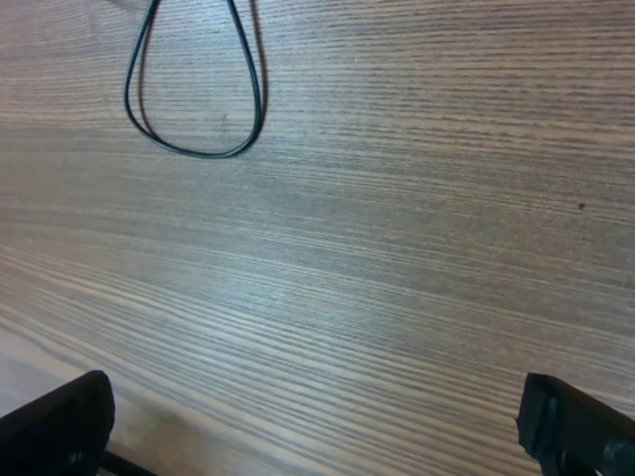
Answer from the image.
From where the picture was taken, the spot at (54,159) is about 13.7 inches away.
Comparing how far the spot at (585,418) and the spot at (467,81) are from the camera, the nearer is the spot at (585,418).
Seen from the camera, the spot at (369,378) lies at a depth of 11.0 inches.
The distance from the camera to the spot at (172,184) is 11.8 inches.
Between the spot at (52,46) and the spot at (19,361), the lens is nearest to the spot at (52,46).
